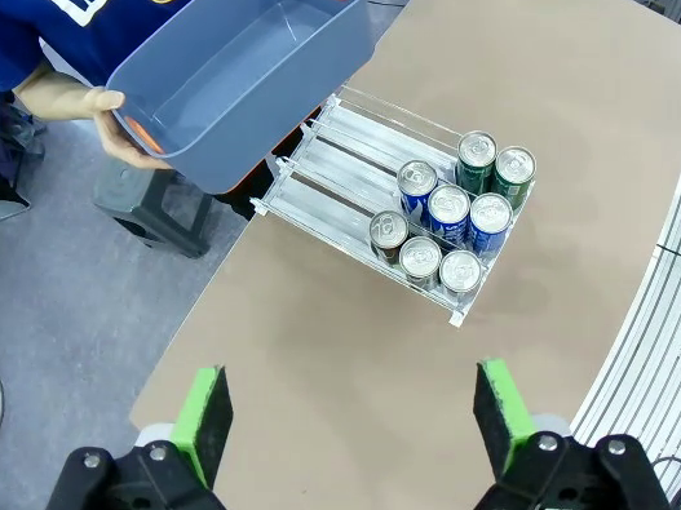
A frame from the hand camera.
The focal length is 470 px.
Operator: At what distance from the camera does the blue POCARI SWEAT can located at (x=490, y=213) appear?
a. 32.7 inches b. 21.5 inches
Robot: b. 21.5 inches
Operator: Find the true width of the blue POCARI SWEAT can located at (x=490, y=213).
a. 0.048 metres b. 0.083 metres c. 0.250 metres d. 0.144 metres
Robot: a. 0.048 metres
